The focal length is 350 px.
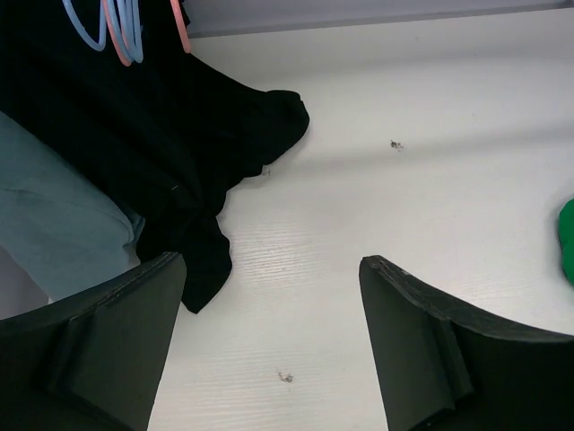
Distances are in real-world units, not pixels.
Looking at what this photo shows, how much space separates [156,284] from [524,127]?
59.3 cm

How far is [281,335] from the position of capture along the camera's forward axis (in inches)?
16.52

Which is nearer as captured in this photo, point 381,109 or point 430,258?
point 430,258

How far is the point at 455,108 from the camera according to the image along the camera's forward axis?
0.538m

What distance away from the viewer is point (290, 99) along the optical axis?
20.61 inches

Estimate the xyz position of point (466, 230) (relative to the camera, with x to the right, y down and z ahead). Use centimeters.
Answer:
(24.4, 1.2, 46.3)

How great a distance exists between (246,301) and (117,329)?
35.0 centimetres

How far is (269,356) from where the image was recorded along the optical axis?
41.1 centimetres

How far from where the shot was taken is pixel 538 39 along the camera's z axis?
0.589m

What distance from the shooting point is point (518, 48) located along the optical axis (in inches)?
22.91

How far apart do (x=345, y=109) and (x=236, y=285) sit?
0.313 metres

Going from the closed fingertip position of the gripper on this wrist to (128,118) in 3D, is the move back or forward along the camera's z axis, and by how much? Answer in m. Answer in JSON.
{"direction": "forward", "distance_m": 0.144}

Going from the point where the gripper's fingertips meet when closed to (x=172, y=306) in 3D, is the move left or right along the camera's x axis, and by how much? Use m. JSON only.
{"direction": "left", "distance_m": 0.038}

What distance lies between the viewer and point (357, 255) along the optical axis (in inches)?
17.87

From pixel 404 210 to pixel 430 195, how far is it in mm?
45

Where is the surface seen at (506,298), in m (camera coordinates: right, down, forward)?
(0.275, 0.095, 0.428)

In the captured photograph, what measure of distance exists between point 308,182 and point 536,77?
1.371 feet

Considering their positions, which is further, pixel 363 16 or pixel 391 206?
pixel 363 16

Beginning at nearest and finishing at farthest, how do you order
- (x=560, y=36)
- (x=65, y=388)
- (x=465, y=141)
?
(x=65, y=388), (x=465, y=141), (x=560, y=36)

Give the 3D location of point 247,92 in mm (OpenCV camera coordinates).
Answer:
(-55, -195, 531)

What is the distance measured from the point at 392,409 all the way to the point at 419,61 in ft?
1.972

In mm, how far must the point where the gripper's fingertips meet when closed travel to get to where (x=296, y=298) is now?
297

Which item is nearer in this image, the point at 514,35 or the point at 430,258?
the point at 430,258

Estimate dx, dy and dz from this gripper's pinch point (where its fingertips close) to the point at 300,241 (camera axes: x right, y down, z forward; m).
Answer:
(0.028, 0.009, 0.314)

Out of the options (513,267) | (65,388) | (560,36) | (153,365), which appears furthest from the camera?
(560,36)

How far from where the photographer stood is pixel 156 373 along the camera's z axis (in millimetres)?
121

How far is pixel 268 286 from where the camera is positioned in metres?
0.442
